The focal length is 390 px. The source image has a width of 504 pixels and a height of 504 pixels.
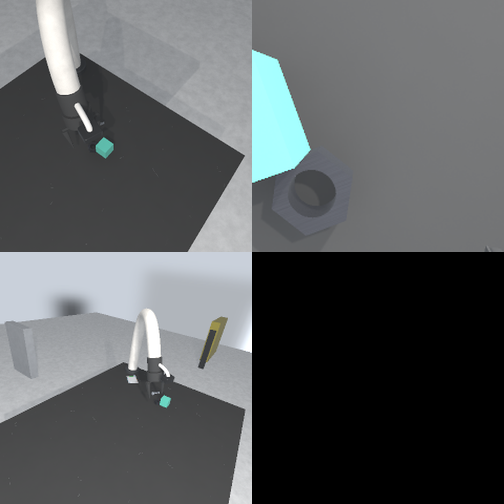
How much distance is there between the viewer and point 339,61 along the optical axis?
0.459ft

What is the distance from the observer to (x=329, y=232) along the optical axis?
14.5cm

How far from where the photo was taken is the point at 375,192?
5.69 inches

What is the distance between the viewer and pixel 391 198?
0.145 m

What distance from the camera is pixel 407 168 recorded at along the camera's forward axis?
0.144 m

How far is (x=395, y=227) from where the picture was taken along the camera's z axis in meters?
0.146

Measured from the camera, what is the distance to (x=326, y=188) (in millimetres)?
144

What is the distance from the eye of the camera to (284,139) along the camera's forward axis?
0.108 metres

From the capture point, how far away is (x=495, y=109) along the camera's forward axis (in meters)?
0.144
